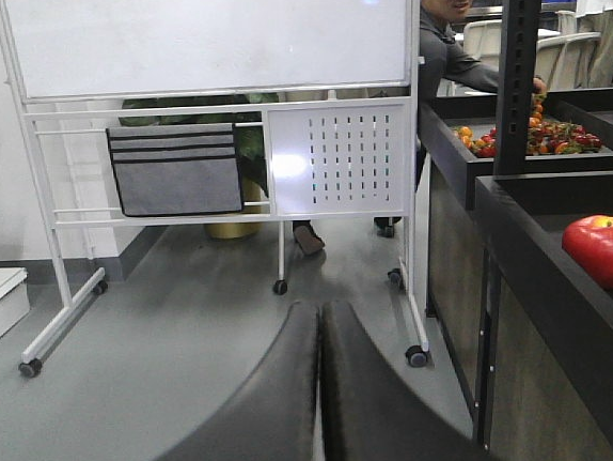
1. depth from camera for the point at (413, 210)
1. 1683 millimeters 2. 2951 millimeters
1.
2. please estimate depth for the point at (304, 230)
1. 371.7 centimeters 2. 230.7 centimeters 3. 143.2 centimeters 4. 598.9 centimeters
2.
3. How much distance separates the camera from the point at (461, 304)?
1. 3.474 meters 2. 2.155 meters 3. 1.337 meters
3.
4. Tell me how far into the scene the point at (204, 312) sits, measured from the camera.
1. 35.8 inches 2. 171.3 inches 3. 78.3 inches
3.
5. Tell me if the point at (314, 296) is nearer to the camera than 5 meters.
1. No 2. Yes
2.
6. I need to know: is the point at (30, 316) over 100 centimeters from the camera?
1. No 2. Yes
2.
